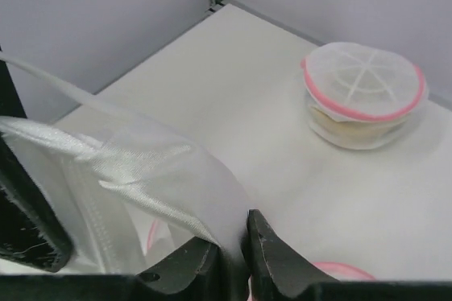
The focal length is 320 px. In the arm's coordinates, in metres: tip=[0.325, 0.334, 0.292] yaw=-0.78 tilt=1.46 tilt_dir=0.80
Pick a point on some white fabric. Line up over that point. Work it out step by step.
White fabric: pixel (138, 163)
Spot straight below the gripper: (237, 217)
Offset right in the picture ≈ -0.028 m
Offset up in the picture ≈ -0.005 m, after correcting for the viewing angle (in raw pixels, the point is above the landing spot)
Picture right, in the arm's axes = (cos(yaw), sin(yaw)) = (cos(-0.78), sin(-0.78)) = (0.711, -0.703)
Picture up, in the arm's axes = (-sin(yaw), cos(yaw)) = (0.703, 0.711)
Move = offset right × picture right + offset up × picture up = -0.028 × (0.711, -0.703) + (-0.005) × (0.703, 0.711) = (-0.023, 0.016) m
Goal = tip + move = (0.325, 0.334) + (-0.023, 0.016) = (0.302, 0.350) m
Length of the move = √((-0.023)² + 0.016²) = 0.028 m
Lined up before the move (within 0.02 m)? 0.028 ≥ 0.02, so no
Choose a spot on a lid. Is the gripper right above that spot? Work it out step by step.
Lid: pixel (362, 83)
Spot straight below the gripper: (237, 217)
Offset right in the picture ≈ 0.143 m
Offset up in the picture ≈ 0.261 m
Picture right, in the arm's axes = (cos(yaw), sin(yaw)) = (cos(-0.78), sin(-0.78)) = (0.711, -0.703)
Picture up, in the arm's axes = (-sin(yaw), cos(yaw)) = (0.703, 0.711)
Move = offset right × picture right + offset up × picture up = 0.143 × (0.711, -0.703) + 0.261 × (0.703, 0.711) = (0.285, 0.085) m
Goal = tip + move = (0.325, 0.334) + (0.285, 0.085) = (0.610, 0.419) m
Length of the move = √(0.285² + 0.085²) = 0.297 m
Lined up (within 0.02 m)? 0.297 ≥ 0.02, so no
